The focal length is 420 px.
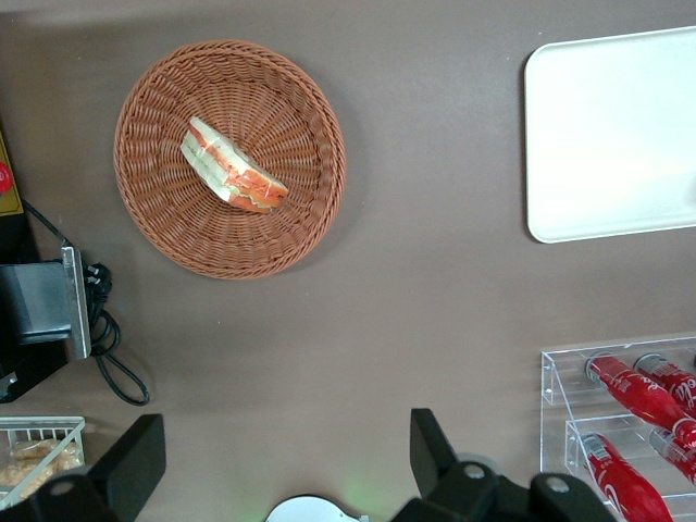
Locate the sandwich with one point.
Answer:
(234, 169)

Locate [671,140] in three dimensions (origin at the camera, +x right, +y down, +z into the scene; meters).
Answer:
(0.443, -0.174, 0.580)

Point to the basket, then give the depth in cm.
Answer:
(283, 218), 58.5 cm

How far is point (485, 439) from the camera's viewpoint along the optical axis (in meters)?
0.684

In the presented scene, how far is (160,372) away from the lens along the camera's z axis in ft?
2.131

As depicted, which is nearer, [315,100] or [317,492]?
[315,100]

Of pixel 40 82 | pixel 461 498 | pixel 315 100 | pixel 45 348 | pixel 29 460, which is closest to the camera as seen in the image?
pixel 461 498

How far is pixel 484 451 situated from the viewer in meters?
0.689

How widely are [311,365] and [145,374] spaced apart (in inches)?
10.18

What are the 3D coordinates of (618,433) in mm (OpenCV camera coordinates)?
(436, 272, 683)

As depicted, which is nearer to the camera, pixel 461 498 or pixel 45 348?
pixel 461 498

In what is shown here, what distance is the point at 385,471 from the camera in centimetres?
69.5

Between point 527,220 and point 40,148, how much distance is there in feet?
2.248

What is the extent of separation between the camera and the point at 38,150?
574mm

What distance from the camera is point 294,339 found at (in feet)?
2.101

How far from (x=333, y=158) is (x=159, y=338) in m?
0.378

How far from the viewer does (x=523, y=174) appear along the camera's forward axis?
0.590m

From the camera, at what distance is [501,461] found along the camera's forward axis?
693 mm

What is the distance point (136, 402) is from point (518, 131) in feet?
2.272
